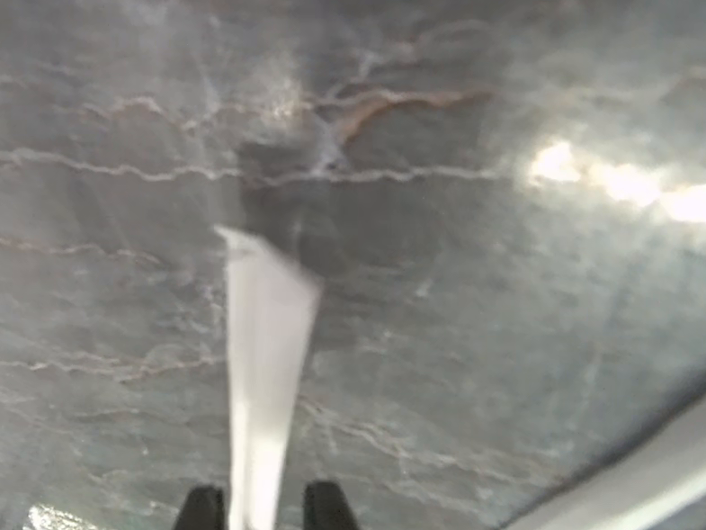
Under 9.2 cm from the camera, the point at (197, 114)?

Yes.

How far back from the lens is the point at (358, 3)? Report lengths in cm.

About 6 cm.

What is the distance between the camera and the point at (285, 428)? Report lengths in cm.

About 12 cm.

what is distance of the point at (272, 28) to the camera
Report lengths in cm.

About 6 cm.

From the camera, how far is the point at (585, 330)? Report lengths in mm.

About 88 mm.

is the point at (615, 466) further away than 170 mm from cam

No.

